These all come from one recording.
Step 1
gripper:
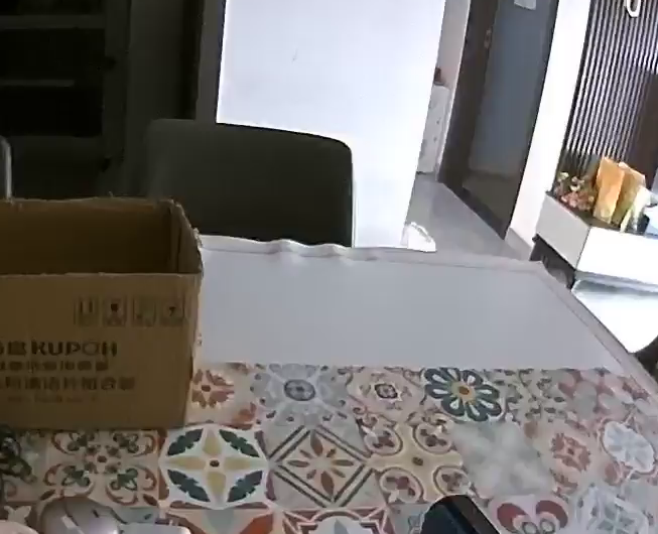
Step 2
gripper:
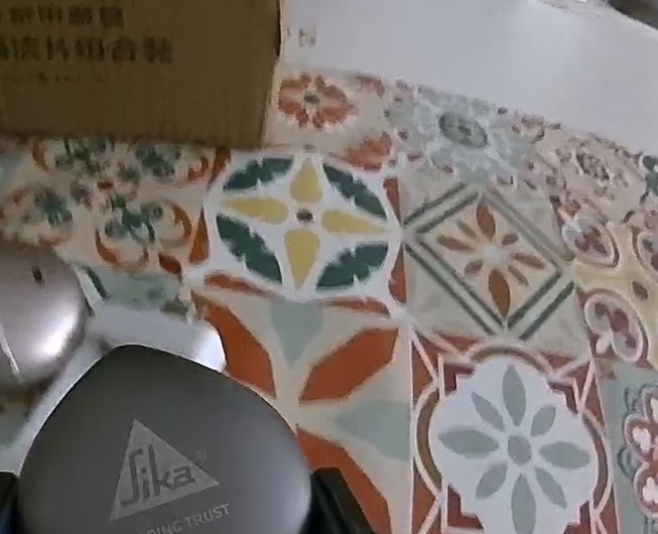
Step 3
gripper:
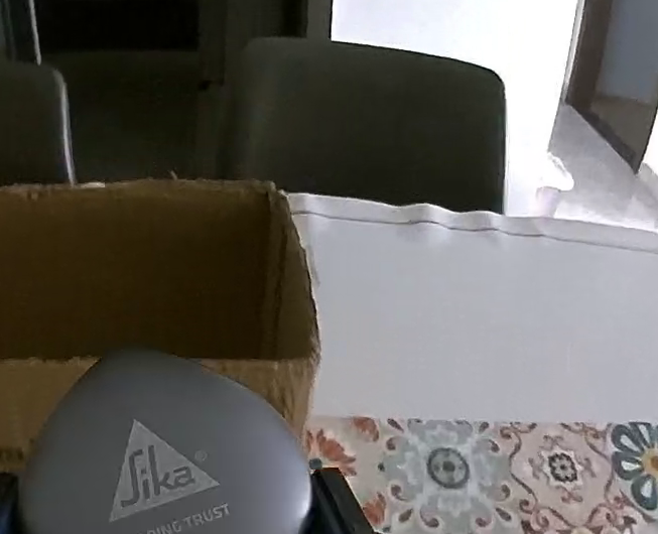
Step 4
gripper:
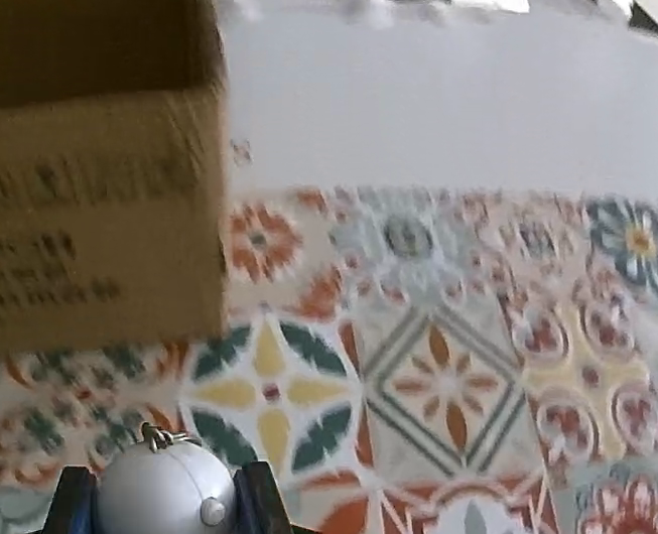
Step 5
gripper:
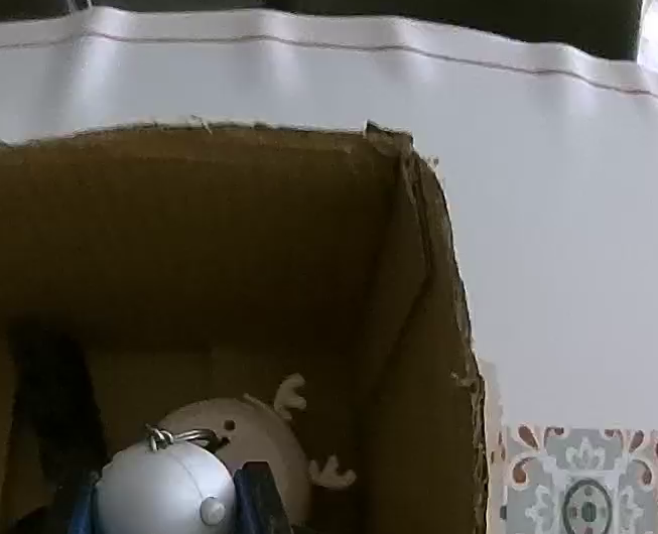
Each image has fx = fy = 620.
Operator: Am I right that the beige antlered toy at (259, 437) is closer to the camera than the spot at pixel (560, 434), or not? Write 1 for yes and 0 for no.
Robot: 1
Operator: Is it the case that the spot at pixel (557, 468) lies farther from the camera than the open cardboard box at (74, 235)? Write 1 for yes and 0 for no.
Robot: 1
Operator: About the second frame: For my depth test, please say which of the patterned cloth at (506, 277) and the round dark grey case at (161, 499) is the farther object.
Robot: the patterned cloth
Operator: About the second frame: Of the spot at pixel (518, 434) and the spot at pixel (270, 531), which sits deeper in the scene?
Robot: That's the spot at pixel (518, 434).
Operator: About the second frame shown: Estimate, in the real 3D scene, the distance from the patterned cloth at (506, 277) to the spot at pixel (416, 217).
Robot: 5.2 cm or so.
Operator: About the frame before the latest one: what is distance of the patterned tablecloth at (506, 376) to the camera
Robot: That's 32.3 cm.
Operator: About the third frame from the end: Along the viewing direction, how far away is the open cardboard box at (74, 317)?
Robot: The camera is 37.8 cm from the open cardboard box at (74, 317).
